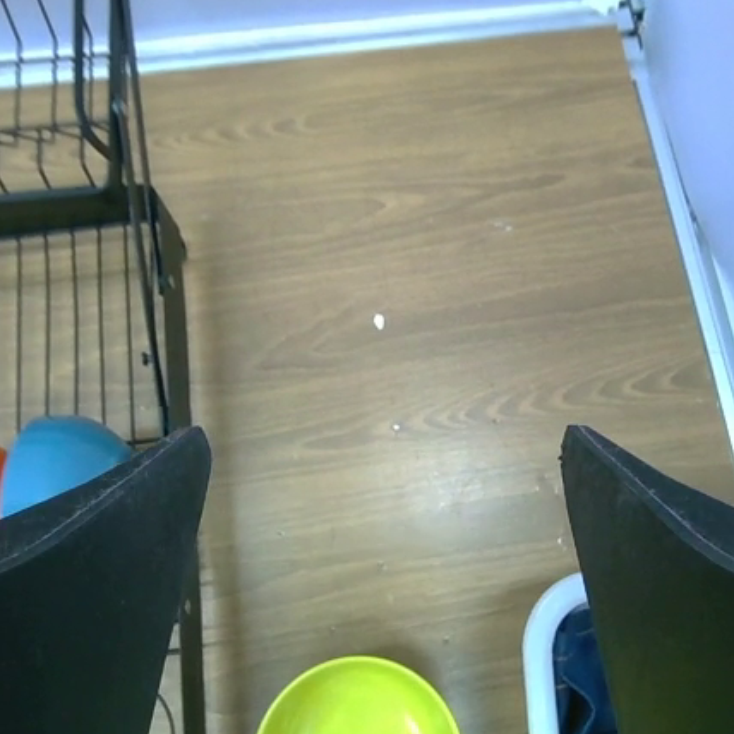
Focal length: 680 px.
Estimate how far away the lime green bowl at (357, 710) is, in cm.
36.7
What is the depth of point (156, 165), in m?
0.496
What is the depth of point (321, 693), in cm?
38.7
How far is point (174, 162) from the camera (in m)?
0.497
